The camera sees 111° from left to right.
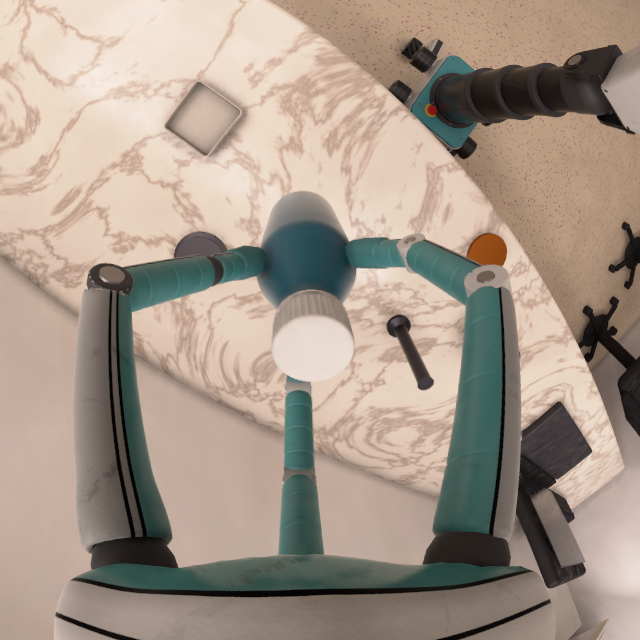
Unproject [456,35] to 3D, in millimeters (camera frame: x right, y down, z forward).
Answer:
(615, -1282, 1011)

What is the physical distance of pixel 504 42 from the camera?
3.302 feet

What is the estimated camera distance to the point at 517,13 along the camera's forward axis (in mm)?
906

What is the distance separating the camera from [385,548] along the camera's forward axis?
2.469 ft

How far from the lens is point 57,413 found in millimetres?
447

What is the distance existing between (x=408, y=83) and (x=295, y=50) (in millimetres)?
1038

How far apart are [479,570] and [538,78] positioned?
76.9cm

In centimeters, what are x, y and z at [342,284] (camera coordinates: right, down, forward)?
(1.0, -1.6, 15.2)

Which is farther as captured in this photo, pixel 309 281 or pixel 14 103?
pixel 14 103

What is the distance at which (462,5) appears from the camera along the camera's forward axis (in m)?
0.921

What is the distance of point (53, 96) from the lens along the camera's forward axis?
379 mm

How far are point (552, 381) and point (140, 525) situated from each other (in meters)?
1.112

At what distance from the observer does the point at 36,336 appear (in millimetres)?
502

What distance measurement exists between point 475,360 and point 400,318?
61.6 cm

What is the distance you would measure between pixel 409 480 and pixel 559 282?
62.75 inches

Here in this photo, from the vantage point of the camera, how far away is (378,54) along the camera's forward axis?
107.6 cm

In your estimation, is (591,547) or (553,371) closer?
(553,371)

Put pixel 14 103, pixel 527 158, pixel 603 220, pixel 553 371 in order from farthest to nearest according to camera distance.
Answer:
pixel 603 220
pixel 527 158
pixel 553 371
pixel 14 103

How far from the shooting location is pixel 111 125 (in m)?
0.436

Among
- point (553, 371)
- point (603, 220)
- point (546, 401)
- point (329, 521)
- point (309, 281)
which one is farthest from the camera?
point (603, 220)

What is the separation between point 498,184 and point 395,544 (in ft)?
5.274

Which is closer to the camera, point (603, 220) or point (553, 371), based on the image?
point (553, 371)

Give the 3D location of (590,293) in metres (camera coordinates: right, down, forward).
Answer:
(1.888, -0.185, 1.768)
